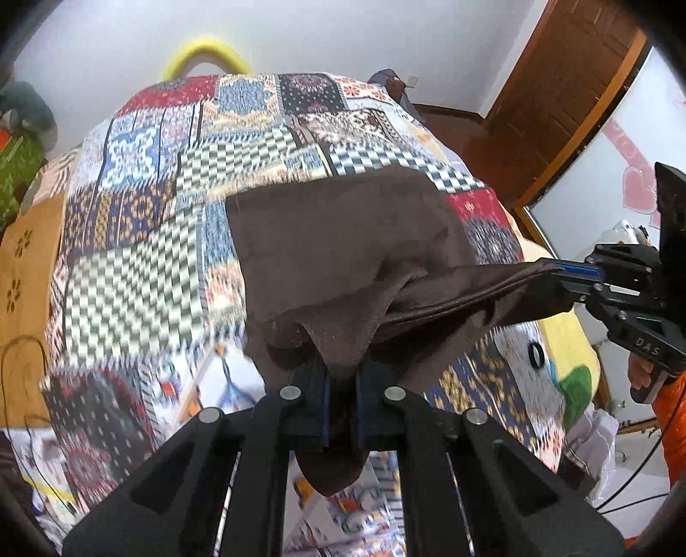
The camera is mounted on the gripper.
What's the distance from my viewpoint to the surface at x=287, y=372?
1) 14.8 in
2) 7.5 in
2) 7.5 in
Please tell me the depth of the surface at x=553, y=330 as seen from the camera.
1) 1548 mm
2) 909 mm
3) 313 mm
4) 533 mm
3) 313 mm
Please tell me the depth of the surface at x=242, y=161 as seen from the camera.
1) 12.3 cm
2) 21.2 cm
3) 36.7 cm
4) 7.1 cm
3) 36.7 cm
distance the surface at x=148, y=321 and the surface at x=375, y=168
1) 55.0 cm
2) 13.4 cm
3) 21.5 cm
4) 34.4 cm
4) 34.4 cm
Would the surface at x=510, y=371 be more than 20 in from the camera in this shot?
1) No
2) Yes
1) No
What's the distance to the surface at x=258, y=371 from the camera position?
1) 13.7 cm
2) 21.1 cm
2) 21.1 cm
